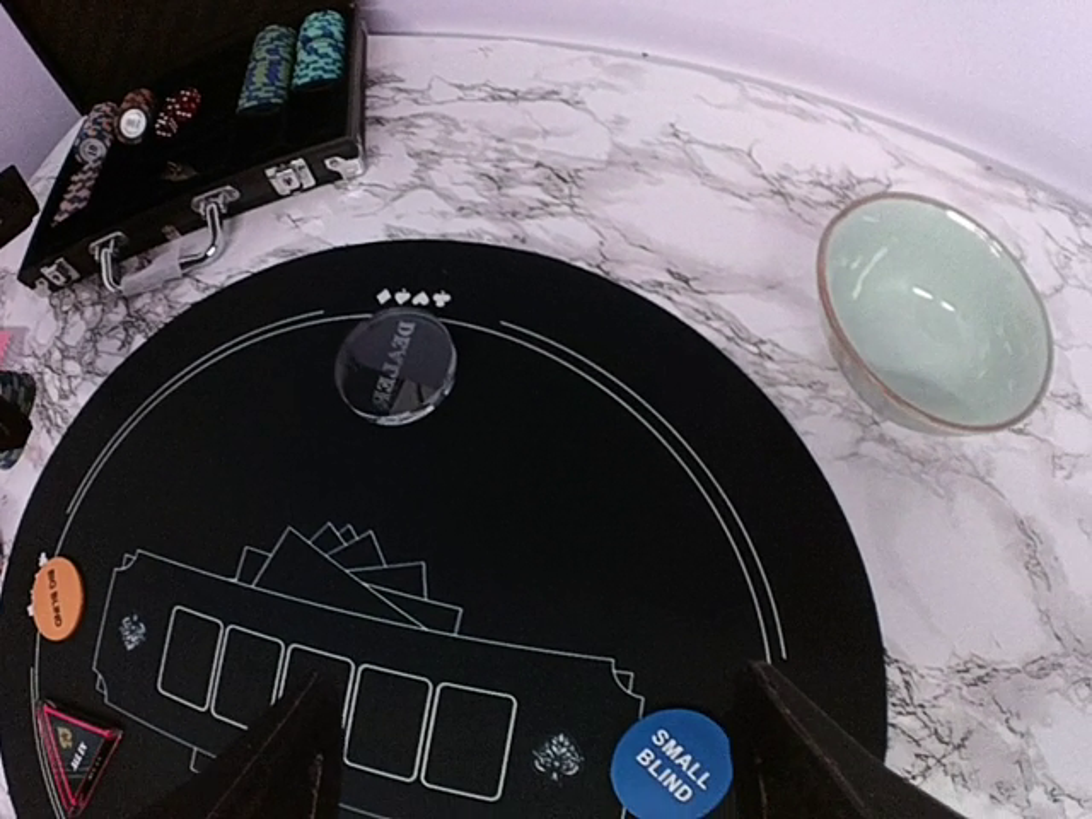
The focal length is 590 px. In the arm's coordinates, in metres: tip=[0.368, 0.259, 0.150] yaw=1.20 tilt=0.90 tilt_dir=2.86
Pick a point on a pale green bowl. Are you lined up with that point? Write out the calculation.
Pale green bowl: at (939, 328)
Spot straight below the gripper: (574, 684)
Offset right in the picture ≈ 0.183 m
Offset up in the picture ≈ 0.139 m
Picture right, in the arm's axes = (cos(yaw), sin(yaw)) = (cos(1.20), sin(1.20)) = (0.362, 0.932)
Picture up, in the arm's axes = (-sin(yaw), cos(yaw)) = (-0.932, 0.362)
Move = offset right · picture right + offset up · picture up = 0.183 · (0.362, 0.932) + 0.139 · (-0.932, 0.362) = (-0.063, 0.221) m
Goal = tip + move = (0.368, 0.259) + (-0.063, 0.221) = (0.305, 0.480) m
Length of the move = √((-0.063)² + 0.221²) = 0.230 m
Lined up (within 0.02 m)? 0.230 ≥ 0.02, so no
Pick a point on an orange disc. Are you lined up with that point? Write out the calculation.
Orange disc: at (58, 584)
Spot straight below the gripper: (574, 684)
Offset right in the picture ≈ -0.290 m
Offset up in the picture ≈ 0.026 m
Picture right, in the arm's axes = (cos(yaw), sin(yaw)) = (cos(1.20), sin(1.20)) = (0.362, 0.932)
Picture up, in the arm's axes = (-sin(yaw), cos(yaw)) = (-0.932, 0.362)
Move = offset right · picture right + offset up · picture up = -0.290 · (0.362, 0.932) + 0.026 · (-0.932, 0.362) = (-0.129, -0.261) m
Goal = tip + move = (0.368, 0.259) + (-0.129, -0.261) = (0.239, -0.002) m
Length of the move = √((-0.129)² + (-0.261)²) = 0.291 m
Lined up (within 0.02 m)? 0.291 ≥ 0.02, so no
